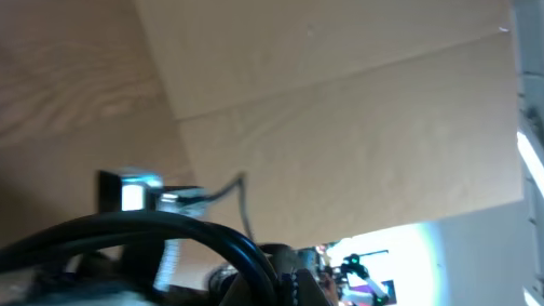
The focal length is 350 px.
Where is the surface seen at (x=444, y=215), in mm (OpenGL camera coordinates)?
(435, -159, -873)

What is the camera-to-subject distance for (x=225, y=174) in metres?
0.894

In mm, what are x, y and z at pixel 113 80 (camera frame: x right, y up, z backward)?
(-288, 131, -643)

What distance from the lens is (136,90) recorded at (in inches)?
28.15

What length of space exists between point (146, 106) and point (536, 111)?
3276mm

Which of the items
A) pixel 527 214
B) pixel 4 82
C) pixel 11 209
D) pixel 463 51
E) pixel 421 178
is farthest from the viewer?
pixel 527 214

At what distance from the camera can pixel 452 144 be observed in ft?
2.683

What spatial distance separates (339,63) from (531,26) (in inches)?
111.83

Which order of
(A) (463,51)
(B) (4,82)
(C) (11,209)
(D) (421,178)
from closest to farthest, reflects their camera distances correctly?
(C) (11,209) → (B) (4,82) → (A) (463,51) → (D) (421,178)

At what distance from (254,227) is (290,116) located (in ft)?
1.026

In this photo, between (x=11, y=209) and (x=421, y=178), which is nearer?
(x=11, y=209)

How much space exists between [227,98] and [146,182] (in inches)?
25.28

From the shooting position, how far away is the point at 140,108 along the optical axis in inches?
28.03

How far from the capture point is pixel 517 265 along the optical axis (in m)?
3.320

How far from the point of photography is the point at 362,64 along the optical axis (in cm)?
78.5

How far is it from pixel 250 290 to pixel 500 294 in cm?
427.0

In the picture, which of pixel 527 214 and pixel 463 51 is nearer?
pixel 463 51

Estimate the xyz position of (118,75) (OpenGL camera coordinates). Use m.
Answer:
(-0.288, 0.145, -0.663)

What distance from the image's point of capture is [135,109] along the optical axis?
2.277ft

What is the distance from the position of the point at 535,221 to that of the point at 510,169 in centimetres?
312.8

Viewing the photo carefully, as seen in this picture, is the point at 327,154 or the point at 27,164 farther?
the point at 327,154

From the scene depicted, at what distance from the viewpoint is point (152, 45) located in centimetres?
82.0

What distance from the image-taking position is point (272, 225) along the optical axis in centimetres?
92.2
